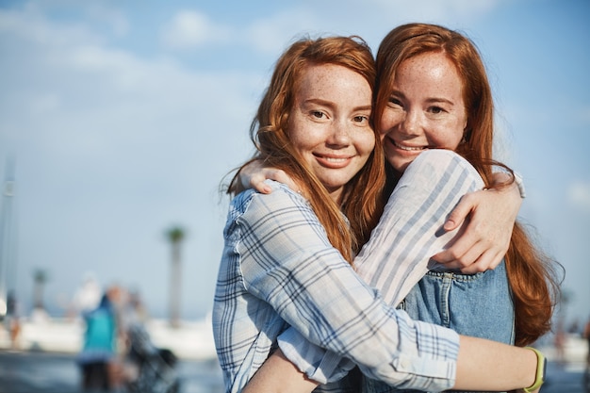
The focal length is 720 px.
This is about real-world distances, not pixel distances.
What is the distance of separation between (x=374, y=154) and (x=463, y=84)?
45cm

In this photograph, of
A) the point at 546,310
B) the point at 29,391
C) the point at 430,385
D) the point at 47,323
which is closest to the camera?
the point at 430,385

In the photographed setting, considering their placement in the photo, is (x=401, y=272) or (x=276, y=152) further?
(x=276, y=152)

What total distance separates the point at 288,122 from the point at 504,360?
129 cm

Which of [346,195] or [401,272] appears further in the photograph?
[346,195]

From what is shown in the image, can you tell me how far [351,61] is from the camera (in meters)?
2.89

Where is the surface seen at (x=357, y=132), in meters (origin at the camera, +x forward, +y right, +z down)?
(2.91, 0.25, -0.26)

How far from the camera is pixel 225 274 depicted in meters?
2.55

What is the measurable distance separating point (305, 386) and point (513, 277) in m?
0.88

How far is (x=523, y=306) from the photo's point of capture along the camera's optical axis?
2.69m

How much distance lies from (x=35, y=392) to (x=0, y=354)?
8707 millimetres

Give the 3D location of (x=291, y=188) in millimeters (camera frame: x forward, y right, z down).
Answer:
(2604, -12, -31)

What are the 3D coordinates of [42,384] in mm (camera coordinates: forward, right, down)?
(14984, -5233, 3893)

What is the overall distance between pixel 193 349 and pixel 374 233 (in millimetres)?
23538

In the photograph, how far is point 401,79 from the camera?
283 centimetres

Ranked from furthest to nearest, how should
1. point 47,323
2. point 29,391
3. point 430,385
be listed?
point 47,323 > point 29,391 > point 430,385

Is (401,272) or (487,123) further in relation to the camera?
(487,123)

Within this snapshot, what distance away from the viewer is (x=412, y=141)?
2861 mm

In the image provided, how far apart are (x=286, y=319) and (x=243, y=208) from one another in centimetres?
43

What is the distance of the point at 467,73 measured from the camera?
9.42ft

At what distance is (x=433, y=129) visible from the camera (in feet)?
9.32

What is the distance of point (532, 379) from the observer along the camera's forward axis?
7.97 feet

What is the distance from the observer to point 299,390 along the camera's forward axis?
2.34m
